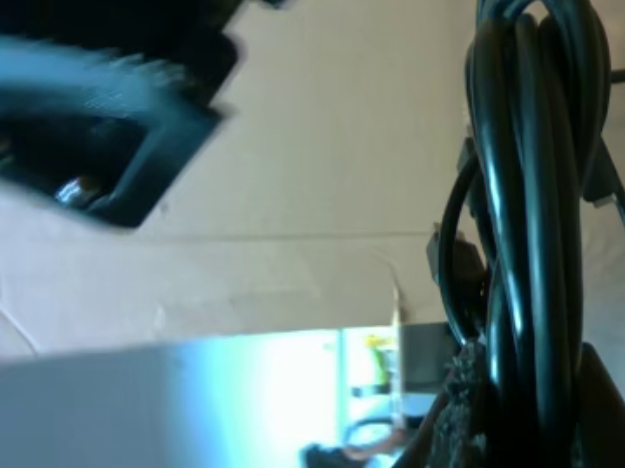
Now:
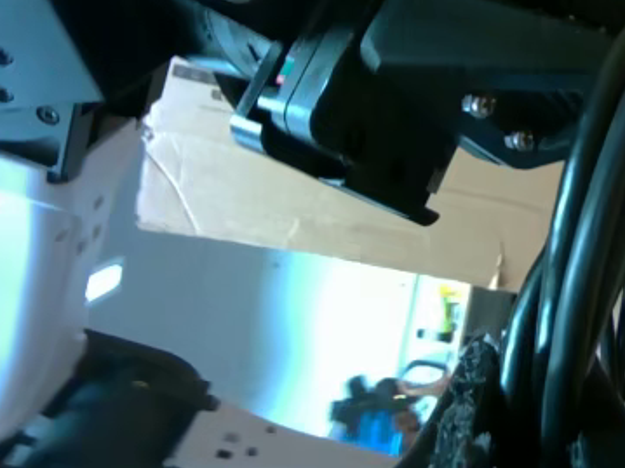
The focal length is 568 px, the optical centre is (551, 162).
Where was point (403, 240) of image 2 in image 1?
[288, 300]
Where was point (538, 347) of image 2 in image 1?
on the gripper
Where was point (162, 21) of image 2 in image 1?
out of view
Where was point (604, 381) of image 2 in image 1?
on the gripper
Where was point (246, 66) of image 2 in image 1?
out of view
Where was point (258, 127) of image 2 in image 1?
moved
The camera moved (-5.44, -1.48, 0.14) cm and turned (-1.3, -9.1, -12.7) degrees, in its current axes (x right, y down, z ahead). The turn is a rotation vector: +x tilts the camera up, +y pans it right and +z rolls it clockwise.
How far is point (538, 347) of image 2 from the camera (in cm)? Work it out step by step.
In image 1: it moves with the camera, so can't triangulate
Depth ≈ 7.3 cm
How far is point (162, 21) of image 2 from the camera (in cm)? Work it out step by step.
In image 1: out of view, so can't triangulate
Depth ≈ 19.1 cm
